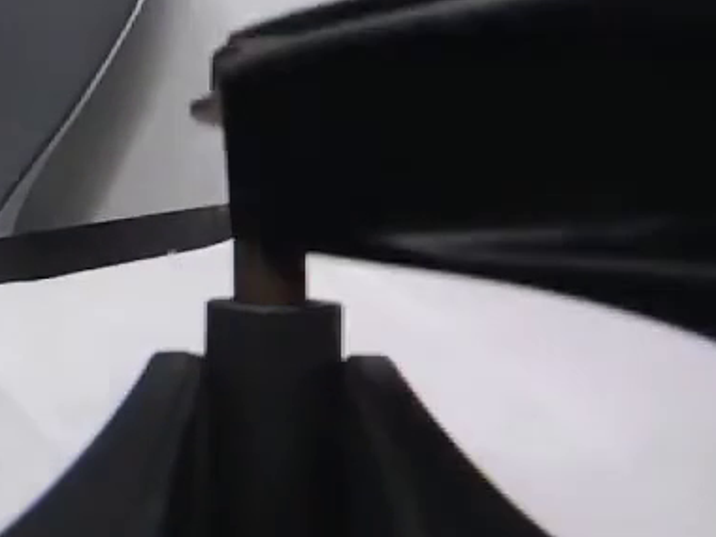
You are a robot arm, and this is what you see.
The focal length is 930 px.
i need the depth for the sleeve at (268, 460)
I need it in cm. 10.9
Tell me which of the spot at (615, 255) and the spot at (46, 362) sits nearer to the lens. spot at (615, 255)
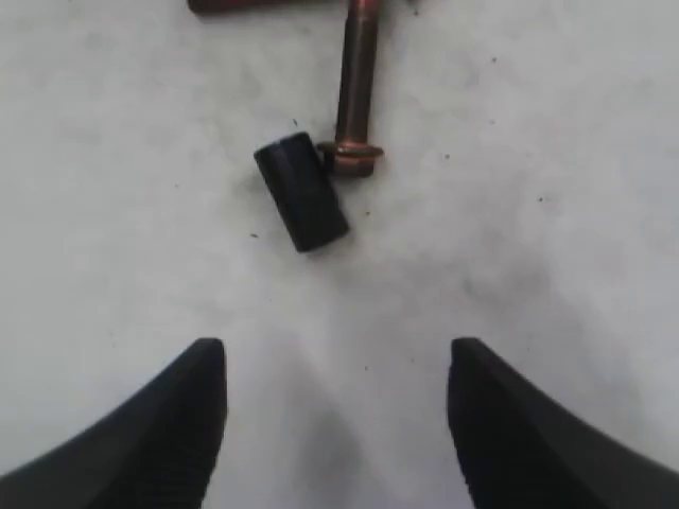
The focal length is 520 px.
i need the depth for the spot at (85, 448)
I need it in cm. 7.4
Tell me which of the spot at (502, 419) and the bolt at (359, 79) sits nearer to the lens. spot at (502, 419)
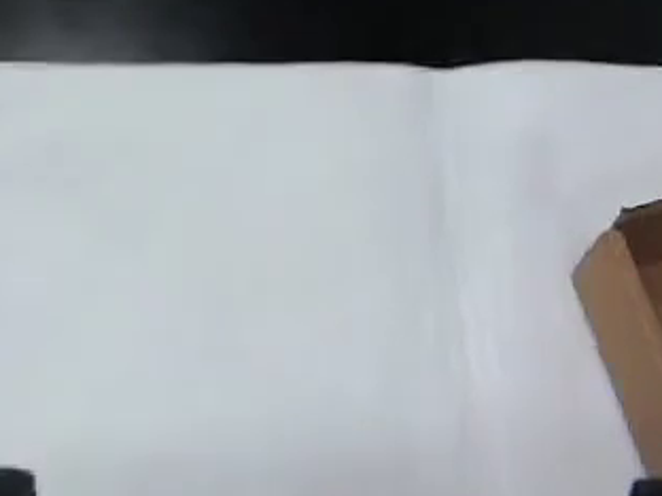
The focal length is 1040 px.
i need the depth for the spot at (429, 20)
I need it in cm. 40.6
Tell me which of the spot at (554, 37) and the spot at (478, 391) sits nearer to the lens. spot at (478, 391)
